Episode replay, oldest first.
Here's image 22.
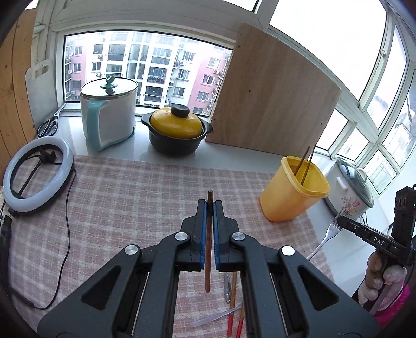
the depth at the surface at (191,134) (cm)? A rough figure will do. Approx. 40 cm
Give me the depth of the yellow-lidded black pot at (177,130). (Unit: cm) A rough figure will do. Approx. 38 cm
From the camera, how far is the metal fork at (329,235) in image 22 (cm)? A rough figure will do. Approx. 20 cm
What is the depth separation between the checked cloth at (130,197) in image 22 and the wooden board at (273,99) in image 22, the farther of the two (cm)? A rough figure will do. Approx. 18 cm
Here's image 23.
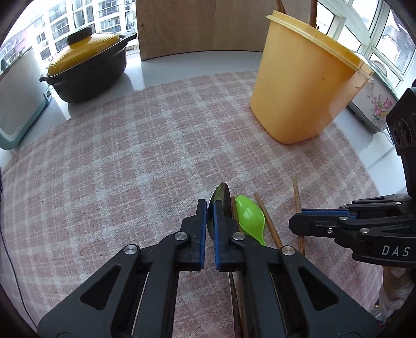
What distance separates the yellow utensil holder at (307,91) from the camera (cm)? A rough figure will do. Approx. 12 cm
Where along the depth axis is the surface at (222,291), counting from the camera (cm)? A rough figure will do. Approx. 10 cm
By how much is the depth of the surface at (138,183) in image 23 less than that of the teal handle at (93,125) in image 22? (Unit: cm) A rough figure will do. 14 cm
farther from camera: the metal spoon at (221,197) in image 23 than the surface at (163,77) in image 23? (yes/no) No
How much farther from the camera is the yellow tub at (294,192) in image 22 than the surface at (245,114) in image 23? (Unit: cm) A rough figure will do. 9 cm
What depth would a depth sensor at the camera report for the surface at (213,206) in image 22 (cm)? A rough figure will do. Approx. 11 cm
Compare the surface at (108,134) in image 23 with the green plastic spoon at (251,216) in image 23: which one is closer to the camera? The green plastic spoon at (251,216) in image 23
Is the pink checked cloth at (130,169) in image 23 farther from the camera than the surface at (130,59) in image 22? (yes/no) No
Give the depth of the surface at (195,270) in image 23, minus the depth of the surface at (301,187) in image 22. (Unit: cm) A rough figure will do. -21 cm
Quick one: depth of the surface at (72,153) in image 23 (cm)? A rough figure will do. Approx. 15 cm
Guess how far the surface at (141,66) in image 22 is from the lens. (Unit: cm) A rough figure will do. Approx. 44 cm
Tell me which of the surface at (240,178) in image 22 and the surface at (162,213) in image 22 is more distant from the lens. The surface at (240,178) in image 22
